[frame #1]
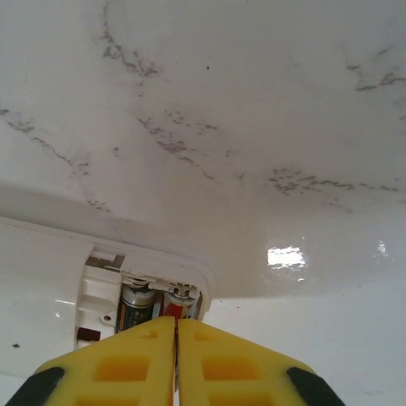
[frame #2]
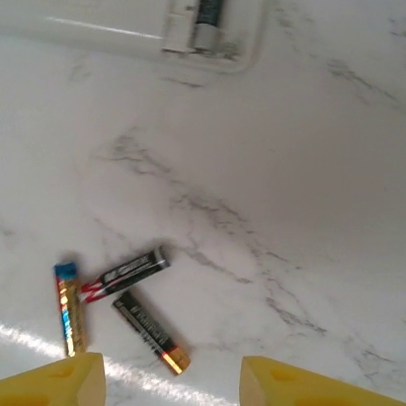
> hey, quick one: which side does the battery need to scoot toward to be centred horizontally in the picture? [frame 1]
right
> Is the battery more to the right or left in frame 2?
left
